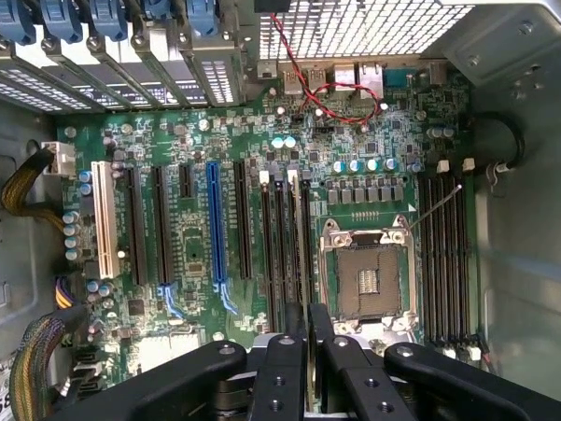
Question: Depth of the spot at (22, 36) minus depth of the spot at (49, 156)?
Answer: Roughly -6.9 cm.

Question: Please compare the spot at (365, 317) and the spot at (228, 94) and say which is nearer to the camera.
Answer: The spot at (228, 94).

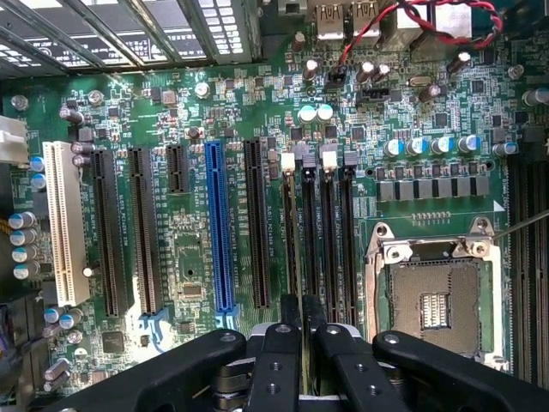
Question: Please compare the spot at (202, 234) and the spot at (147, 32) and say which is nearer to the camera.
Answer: The spot at (147, 32).

